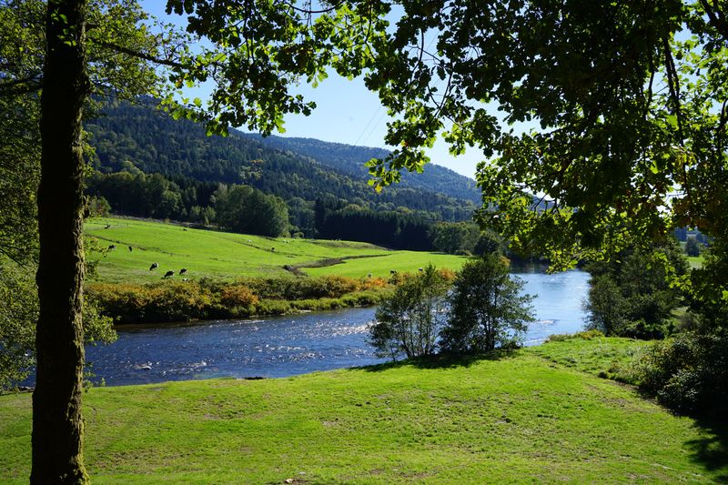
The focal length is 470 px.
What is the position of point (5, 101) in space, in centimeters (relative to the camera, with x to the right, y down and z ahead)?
(-853, -335, 1109)

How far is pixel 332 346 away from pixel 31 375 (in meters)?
20.8

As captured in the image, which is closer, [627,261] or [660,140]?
[660,140]

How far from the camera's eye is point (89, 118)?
37.4 feet

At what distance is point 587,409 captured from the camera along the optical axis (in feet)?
65.9

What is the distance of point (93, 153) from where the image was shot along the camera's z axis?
12320 millimetres

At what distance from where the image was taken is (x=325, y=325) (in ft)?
159

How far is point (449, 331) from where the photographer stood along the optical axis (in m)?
34.1

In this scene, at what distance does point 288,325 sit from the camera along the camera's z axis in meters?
48.0

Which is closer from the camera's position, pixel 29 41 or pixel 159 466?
pixel 29 41

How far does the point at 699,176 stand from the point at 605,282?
1634 inches

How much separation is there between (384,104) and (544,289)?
237ft

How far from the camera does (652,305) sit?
41.4 meters

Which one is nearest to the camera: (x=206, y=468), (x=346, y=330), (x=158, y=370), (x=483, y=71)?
(x=483, y=71)

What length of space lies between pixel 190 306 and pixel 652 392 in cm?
4273

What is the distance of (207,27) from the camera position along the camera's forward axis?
491 cm

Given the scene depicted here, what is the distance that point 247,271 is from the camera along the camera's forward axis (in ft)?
232

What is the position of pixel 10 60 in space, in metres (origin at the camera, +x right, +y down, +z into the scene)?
(-7.64, -3.93, 10.09)

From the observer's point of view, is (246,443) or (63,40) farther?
(246,443)

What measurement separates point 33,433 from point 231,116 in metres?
4.57

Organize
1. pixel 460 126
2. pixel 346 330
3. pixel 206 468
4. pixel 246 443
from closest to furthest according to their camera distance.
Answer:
1. pixel 460 126
2. pixel 206 468
3. pixel 246 443
4. pixel 346 330

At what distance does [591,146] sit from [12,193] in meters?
13.8

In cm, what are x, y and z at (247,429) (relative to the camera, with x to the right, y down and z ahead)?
(-444, 715, 1789)
